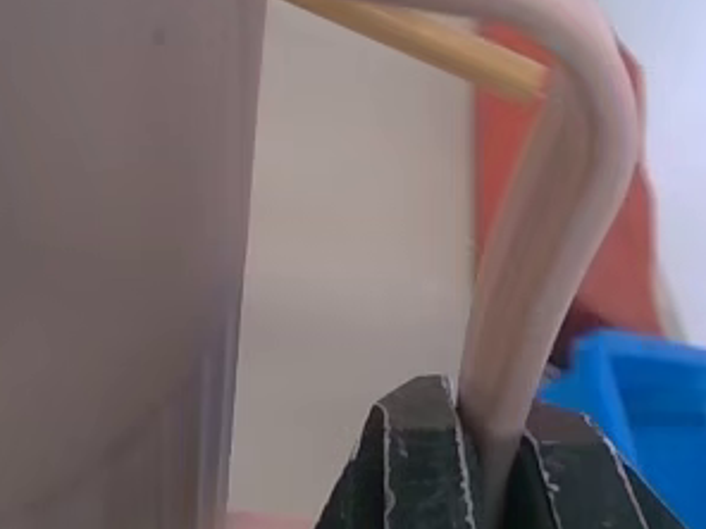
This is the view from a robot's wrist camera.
camera depth of the point at x=368, y=442 (centimeters): 7.6
point-to-point distance the point at x=404, y=515–the point at x=368, y=442 (centimeters): 1.1
measured depth of the point at x=404, y=515 (centimeters): 6.6
est. distance the point at x=442, y=503 to the point at x=163, y=513 (centimeters): 3.0
